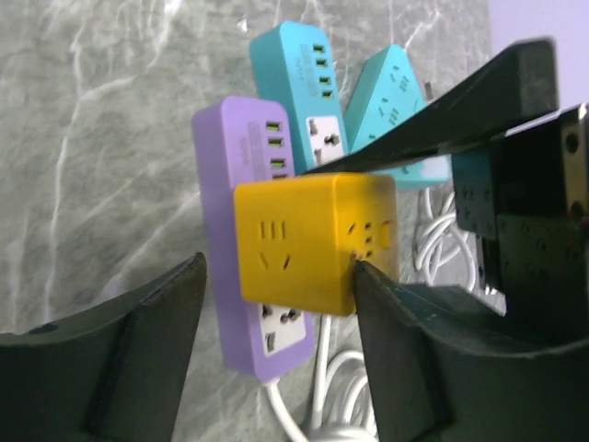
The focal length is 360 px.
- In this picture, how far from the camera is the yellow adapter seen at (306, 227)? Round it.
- 6 inches.
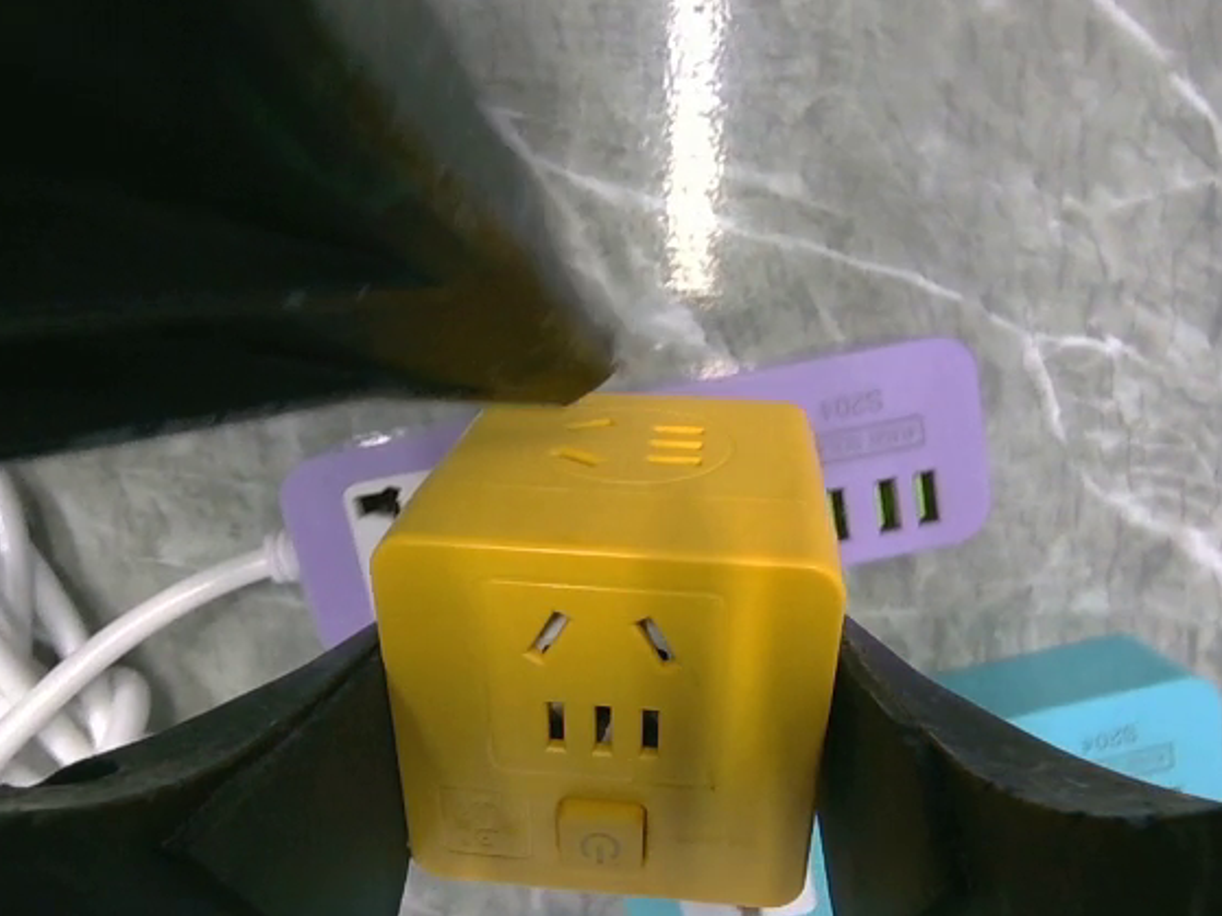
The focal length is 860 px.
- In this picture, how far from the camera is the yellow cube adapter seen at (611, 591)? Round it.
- 4 inches.
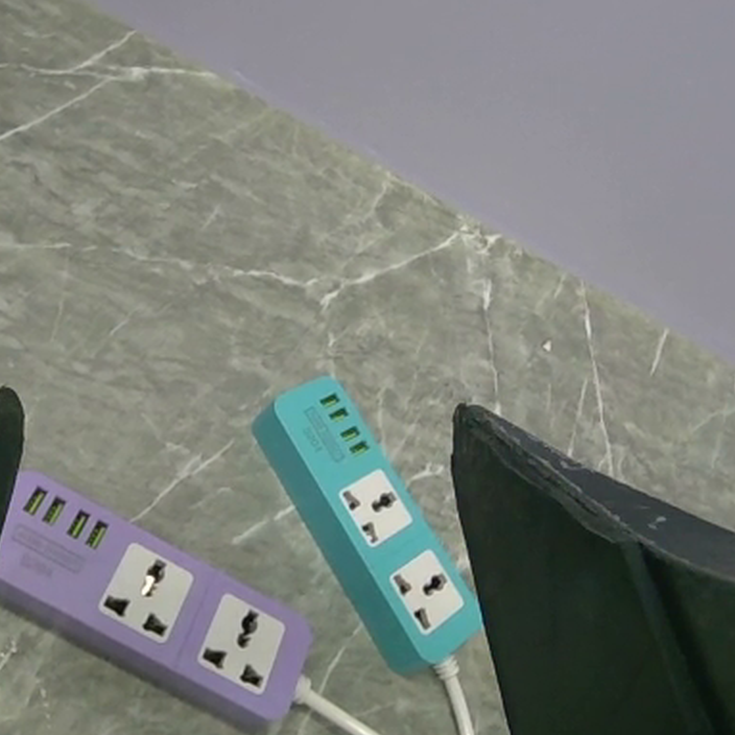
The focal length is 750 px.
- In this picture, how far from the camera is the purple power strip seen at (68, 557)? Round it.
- 13 inches.
